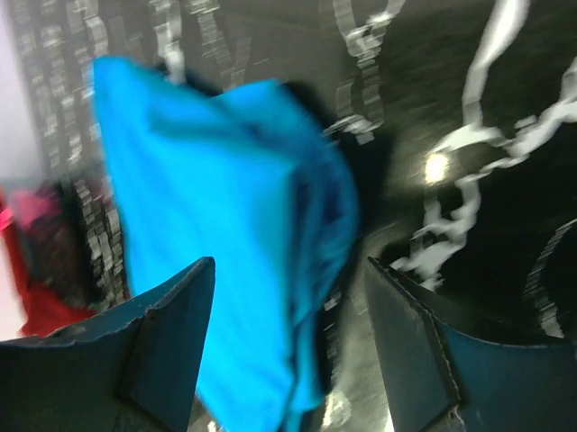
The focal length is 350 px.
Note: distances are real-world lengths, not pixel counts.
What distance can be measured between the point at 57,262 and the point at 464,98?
0.610 m

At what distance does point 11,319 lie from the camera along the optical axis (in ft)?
2.332

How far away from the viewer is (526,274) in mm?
111

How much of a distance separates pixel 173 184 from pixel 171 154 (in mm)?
26

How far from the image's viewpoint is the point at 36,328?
0.470 m

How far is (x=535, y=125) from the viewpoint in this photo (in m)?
0.100

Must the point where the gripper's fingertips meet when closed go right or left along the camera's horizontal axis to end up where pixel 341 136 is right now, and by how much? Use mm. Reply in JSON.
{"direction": "right", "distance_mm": 23}

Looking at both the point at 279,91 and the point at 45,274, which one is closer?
the point at 279,91

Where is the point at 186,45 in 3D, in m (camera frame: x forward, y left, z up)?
(0.216, 0.065, 0.108)

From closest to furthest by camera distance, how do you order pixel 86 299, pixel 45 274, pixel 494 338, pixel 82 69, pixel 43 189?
pixel 494 338, pixel 82 69, pixel 45 274, pixel 43 189, pixel 86 299

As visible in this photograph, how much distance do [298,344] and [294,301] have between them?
0.107ft

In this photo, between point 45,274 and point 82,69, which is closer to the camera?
point 82,69

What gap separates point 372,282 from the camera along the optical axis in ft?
0.440

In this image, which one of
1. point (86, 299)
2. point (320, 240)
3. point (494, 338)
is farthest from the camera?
point (86, 299)

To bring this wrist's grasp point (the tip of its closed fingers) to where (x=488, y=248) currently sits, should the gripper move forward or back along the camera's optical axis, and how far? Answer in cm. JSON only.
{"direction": "back", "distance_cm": 3.1}

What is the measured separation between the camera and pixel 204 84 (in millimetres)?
212

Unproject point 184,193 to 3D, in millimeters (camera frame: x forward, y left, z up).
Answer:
(198, 60, 15)

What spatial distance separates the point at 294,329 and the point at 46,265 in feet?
1.648

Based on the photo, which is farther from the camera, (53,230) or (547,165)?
(53,230)

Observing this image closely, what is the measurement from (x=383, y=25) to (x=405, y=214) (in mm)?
69

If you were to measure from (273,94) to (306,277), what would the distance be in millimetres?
82

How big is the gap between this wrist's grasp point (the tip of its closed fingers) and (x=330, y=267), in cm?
2.1

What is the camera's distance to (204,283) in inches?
5.18

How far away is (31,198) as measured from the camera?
0.512 meters

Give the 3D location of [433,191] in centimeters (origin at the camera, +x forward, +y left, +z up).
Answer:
(12.7, -5.1, 1.0)

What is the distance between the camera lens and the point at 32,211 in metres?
0.498

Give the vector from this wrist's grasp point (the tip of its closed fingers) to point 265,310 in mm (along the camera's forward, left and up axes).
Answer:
(20, 11, -24)
